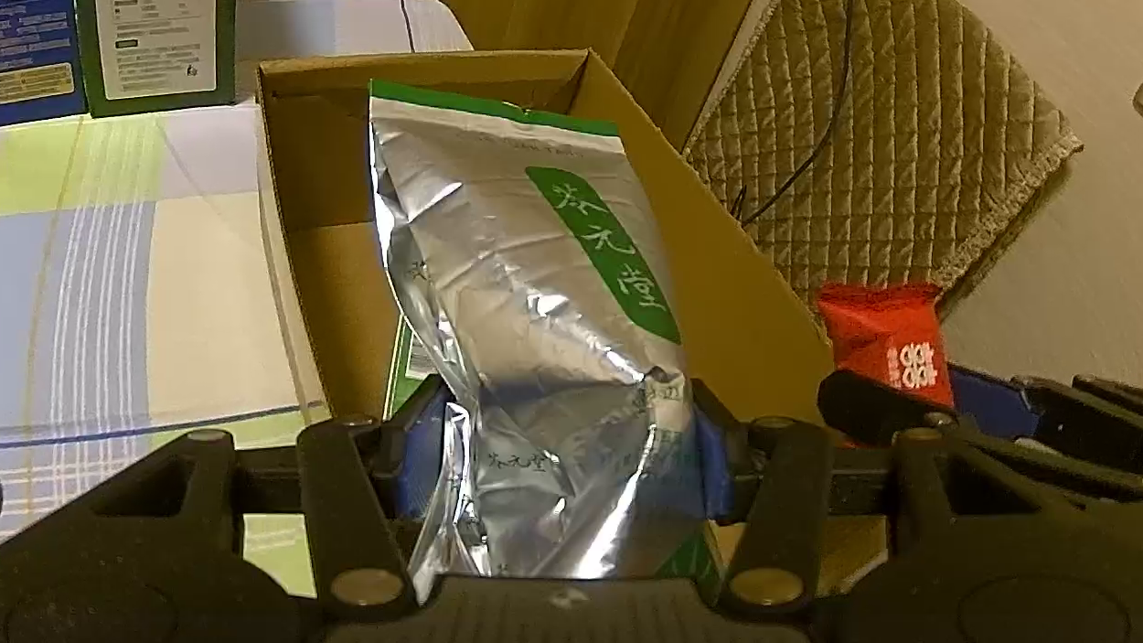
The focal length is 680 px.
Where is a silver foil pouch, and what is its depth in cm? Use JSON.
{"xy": [515, 221], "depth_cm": 14.2}
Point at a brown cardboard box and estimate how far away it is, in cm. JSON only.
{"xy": [753, 345], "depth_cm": 32.4}
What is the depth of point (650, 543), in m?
0.116
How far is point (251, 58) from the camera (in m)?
0.526
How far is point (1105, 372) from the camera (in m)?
0.533
